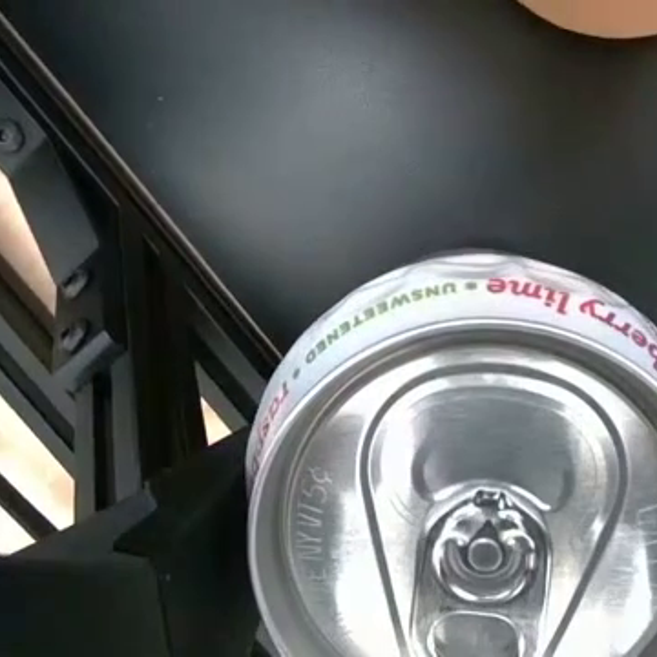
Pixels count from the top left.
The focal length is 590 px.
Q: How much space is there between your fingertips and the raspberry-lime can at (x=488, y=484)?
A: 3.6 cm
